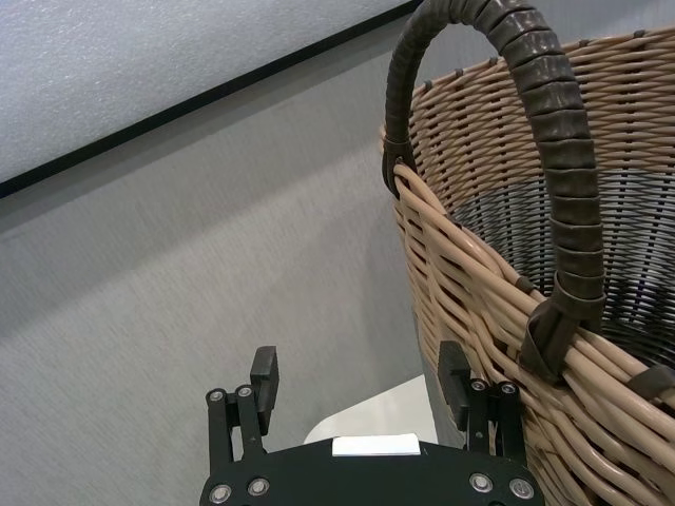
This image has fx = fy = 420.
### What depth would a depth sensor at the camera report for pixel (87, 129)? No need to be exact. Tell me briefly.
Close to 39cm.

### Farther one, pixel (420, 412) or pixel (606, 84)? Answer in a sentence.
The more distant is pixel (420, 412).

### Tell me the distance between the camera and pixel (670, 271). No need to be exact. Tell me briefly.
42cm from the camera.

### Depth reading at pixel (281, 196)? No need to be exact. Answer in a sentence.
It's 50cm away.

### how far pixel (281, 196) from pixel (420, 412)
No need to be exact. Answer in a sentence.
They're about 38cm apart.

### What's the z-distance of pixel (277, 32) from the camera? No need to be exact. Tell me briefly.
Around 42cm.

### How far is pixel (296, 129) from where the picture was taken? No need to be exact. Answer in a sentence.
It's roughly 48cm from the lens.

